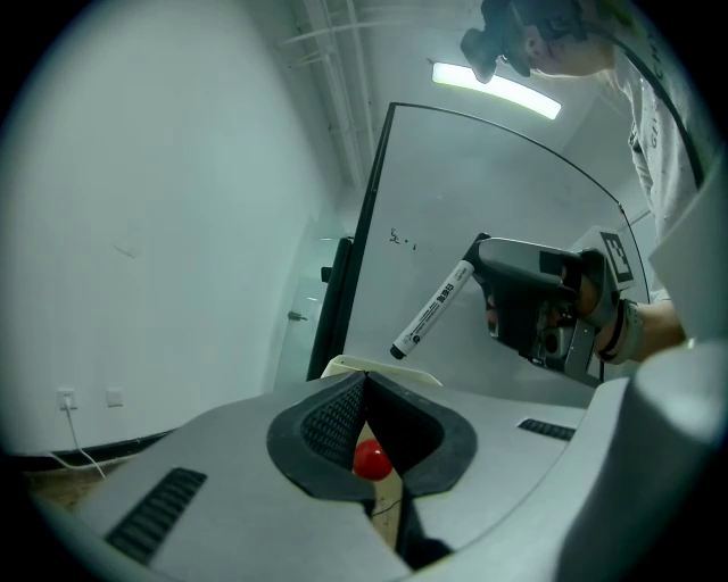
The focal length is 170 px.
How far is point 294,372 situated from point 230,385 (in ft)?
2.287

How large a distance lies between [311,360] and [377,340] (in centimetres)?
9.6

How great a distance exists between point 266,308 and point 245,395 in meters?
0.874

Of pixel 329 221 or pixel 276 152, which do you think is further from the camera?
pixel 329 221

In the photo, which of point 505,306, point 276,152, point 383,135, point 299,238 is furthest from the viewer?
point 299,238

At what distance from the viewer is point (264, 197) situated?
129.2 cm

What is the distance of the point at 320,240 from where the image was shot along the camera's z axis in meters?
2.213

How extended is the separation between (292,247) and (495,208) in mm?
1848

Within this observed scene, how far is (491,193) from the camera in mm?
294

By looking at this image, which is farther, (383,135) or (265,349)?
(265,349)

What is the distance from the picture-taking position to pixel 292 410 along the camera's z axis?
6.2 cm

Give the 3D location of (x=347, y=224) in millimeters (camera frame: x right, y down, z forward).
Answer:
(-258, -1015, 2593)

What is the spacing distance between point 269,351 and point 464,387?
6.036 ft

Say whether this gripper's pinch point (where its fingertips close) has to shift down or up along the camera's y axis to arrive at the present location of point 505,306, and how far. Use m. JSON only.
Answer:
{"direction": "up", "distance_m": 0.036}

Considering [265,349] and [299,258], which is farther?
[299,258]

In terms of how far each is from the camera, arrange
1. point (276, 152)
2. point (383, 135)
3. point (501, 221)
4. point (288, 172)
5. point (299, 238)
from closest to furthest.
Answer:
point (501, 221), point (383, 135), point (276, 152), point (288, 172), point (299, 238)

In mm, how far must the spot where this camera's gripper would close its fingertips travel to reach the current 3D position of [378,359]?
128

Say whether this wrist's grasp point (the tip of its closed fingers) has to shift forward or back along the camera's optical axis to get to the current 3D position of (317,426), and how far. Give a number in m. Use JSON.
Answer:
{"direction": "back", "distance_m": 0.047}

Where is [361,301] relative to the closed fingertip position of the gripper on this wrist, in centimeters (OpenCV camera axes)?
(-1.2, -3.5, 14.0)

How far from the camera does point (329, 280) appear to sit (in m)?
0.254

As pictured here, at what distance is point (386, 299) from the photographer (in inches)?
9.79

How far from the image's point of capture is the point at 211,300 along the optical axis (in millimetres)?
983

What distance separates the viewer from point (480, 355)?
219mm

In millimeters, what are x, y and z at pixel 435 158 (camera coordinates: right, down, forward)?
(165, -303, 325)

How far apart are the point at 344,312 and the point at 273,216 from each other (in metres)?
1.622

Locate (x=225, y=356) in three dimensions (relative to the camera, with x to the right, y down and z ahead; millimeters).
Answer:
(-1115, 546, 1116)

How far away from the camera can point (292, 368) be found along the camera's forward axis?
1744 mm
